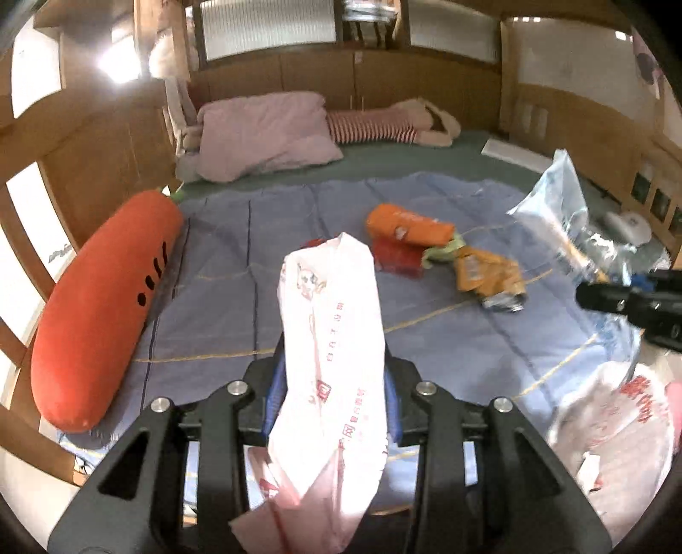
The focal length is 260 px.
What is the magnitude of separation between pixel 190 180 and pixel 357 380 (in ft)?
3.178

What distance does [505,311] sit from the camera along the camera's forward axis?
32.0 centimetres

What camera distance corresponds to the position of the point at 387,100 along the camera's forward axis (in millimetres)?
1196

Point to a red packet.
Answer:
[397,258]

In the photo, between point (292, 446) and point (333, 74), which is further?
point (333, 74)

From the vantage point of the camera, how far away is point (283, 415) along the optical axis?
7.0 cm

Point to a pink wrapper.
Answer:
(333, 341)

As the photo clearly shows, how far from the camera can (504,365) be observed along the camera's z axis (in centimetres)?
25.9

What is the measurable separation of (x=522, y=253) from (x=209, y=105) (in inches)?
43.77

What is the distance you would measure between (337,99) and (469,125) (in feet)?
2.901

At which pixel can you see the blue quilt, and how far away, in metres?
(239, 307), 0.366 metres

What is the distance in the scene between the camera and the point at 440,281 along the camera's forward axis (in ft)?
1.246

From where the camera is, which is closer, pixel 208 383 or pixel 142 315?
pixel 208 383

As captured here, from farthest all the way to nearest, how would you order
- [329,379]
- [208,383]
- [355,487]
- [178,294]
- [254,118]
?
[254,118] → [178,294] → [208,383] → [329,379] → [355,487]

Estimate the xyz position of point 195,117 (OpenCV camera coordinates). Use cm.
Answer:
(-60.5, -70.1, 89.4)

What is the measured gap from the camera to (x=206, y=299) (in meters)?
0.379

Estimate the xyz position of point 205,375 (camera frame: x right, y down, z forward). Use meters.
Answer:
(-0.156, 0.126, 0.282)

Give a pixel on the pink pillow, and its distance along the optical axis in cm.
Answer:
[264,132], 78.1 cm

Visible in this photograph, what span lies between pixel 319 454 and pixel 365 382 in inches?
1.16

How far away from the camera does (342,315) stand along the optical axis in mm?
97

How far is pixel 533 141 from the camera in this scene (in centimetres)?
109.9
